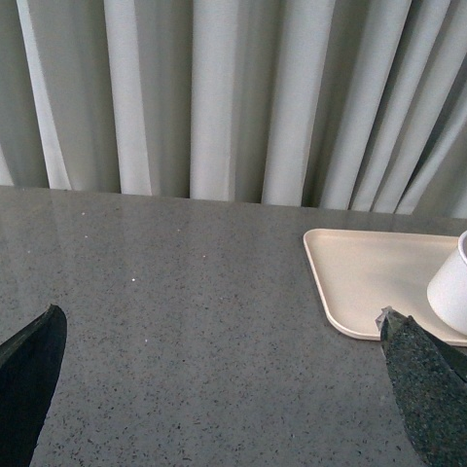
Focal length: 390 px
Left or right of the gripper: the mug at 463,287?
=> Right.
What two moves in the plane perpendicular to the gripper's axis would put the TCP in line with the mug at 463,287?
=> 28.0 cm to the right and 17.3 cm down.
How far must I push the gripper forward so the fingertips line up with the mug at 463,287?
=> About 24.2 cm.
